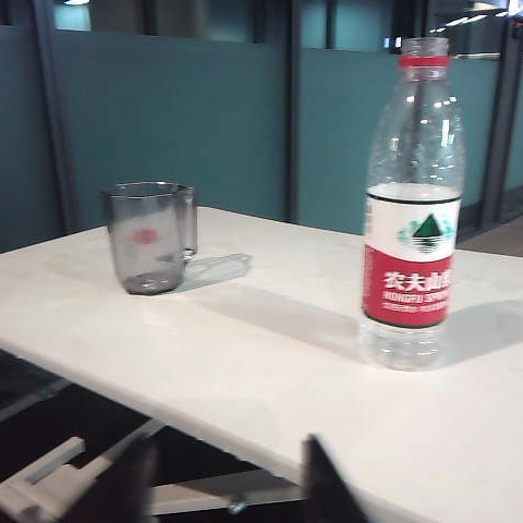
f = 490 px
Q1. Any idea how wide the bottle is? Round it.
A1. About 6 cm

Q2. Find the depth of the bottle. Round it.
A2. About 32 cm

